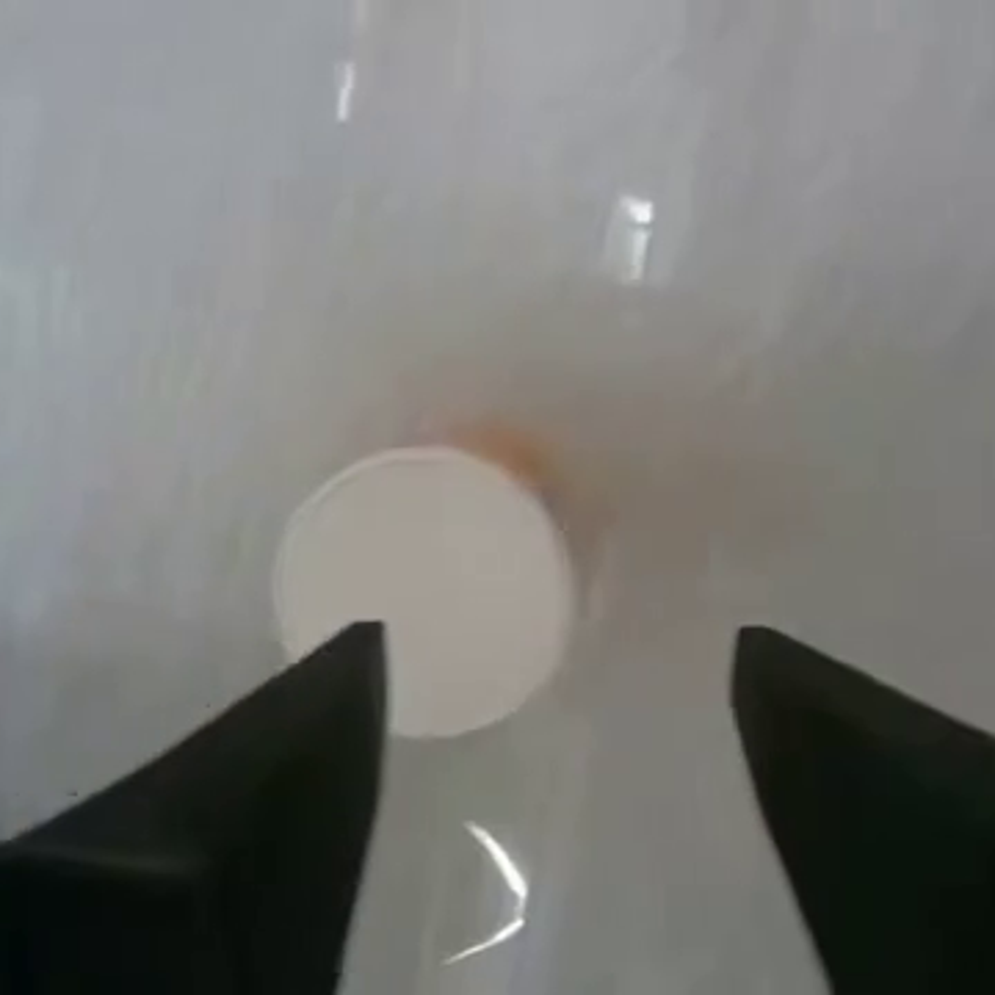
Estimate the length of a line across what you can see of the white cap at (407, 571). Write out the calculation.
Physical size ≈ 4.8 cm
Edge pixels: (308, 501), (550, 671)
Apparent size = √((550 - 308)² + (671 - 501)²) = 296 px
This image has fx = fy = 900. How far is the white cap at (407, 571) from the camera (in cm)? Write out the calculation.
Distance from the camera = focal length · physical size / apparent size = 900 · 4.8 / 296 = 14.6 cm
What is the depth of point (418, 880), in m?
0.23
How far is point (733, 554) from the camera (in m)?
0.21
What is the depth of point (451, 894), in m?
0.23
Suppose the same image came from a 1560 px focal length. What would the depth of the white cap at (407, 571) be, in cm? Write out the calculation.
Distance from the camera = focal length · physical size / apparent size = 1560 · 4.8 / 296 = 25.3 cm
